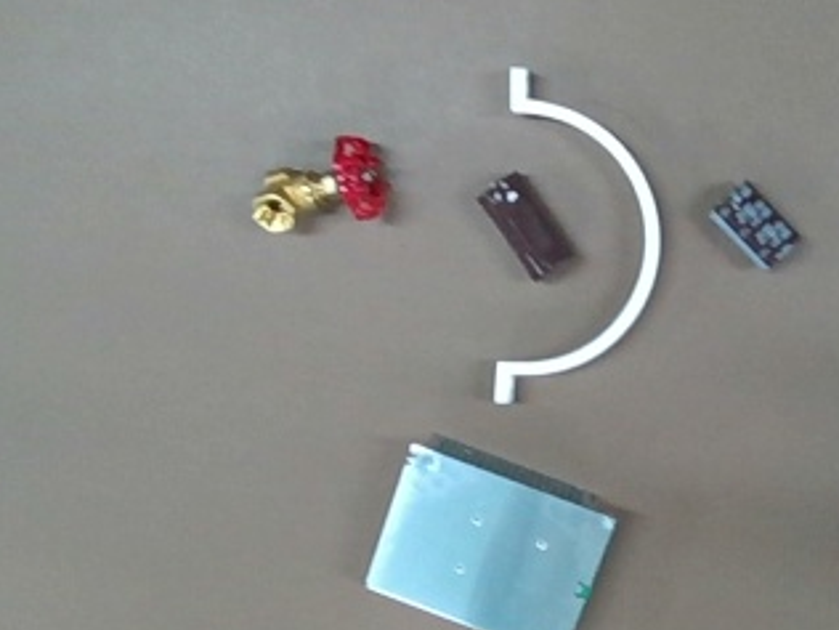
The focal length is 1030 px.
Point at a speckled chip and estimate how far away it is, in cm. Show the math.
Location: (752, 221)
Endpoints: (728, 199), (786, 257)
Size in the image = √((786 - 728)² + (257 - 199)²) = 82 px
True size ≈ 4.7 cm
Depth = focal length × true size / size in the image = 1030 × 4.7 / 82 = 59.0 cm
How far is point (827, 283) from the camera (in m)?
0.613
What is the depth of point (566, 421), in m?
0.642
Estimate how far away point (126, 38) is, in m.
0.632
